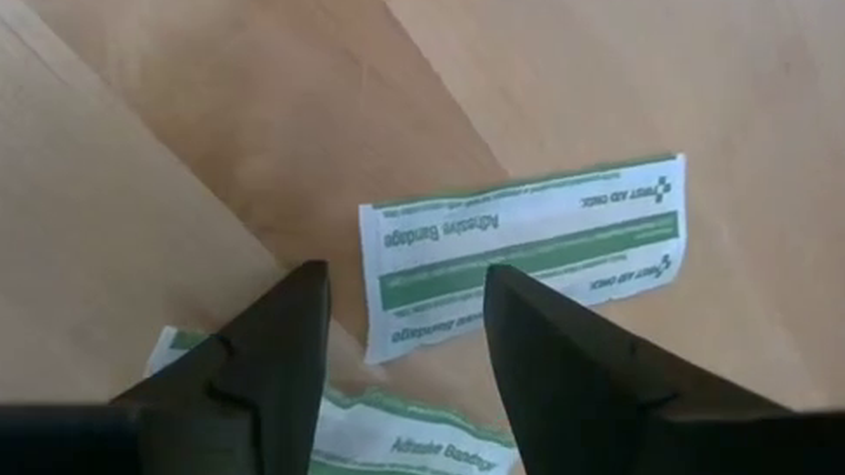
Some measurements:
The TCP must translate sideways to align with the green-striped bandage strip @ (x=524, y=247), by 0.024 metres to the right.
In the gripper's frame, the green-striped bandage strip @ (x=524, y=247) sits relative to its pointing line, up or down, at 0.005 metres up.
Counting only the direction the gripper points, the green-striped bandage strip @ (x=524, y=247) is ahead of the jaw tips by 0.014 metres.
